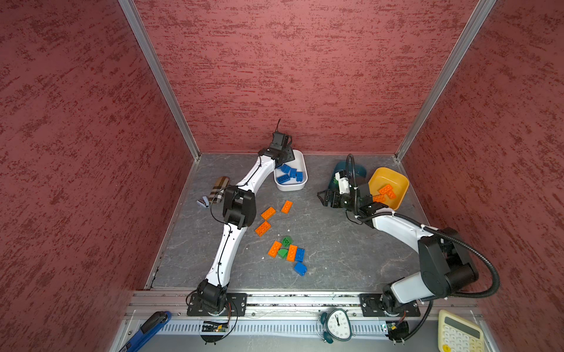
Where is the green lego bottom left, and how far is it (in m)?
(282, 253), 0.855 m
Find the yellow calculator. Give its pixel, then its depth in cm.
(456, 333), 68.8 cm
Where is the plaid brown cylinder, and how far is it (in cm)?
(223, 182), 106.9 cm
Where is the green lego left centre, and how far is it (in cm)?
(287, 241), 88.7 cm
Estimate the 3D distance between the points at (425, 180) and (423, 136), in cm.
21.7
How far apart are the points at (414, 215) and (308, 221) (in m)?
0.508
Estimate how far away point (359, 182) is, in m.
0.707
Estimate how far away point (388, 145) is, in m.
1.222
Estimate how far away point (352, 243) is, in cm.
90.8
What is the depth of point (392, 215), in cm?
59.9
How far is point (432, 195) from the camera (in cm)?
99.9
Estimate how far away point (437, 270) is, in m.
0.445
